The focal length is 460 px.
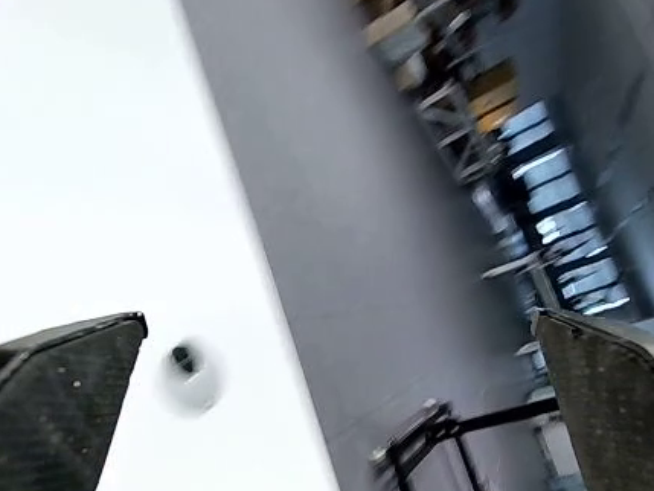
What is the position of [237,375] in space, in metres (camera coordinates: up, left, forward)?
(-0.108, 0.074, 0.372)

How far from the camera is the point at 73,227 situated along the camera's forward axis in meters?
0.302

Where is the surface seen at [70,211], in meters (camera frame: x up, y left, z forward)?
(0.022, 0.166, 0.305)

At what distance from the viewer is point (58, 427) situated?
0.067 metres

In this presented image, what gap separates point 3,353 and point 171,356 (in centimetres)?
27.5

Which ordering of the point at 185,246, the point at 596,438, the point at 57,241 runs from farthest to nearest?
the point at 185,246 > the point at 57,241 > the point at 596,438

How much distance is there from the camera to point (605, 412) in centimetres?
7.2

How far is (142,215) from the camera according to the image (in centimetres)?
35.8

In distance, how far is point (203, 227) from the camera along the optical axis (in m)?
0.414

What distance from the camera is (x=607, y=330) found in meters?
0.075

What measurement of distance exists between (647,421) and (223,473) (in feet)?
1.031

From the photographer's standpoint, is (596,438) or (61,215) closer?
(596,438)

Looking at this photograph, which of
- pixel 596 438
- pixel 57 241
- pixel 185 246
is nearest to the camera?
pixel 596 438

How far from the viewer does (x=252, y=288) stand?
1.424 feet

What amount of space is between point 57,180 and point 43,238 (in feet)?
0.151

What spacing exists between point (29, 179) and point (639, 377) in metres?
0.325

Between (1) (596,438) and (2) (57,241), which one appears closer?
(1) (596,438)

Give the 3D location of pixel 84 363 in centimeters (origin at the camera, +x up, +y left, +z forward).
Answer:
(-2.0, 4.0, 7.5)

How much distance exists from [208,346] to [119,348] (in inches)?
11.12

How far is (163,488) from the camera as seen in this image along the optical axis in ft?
0.899

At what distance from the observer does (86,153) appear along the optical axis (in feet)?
1.108

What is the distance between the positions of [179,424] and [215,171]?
0.249m
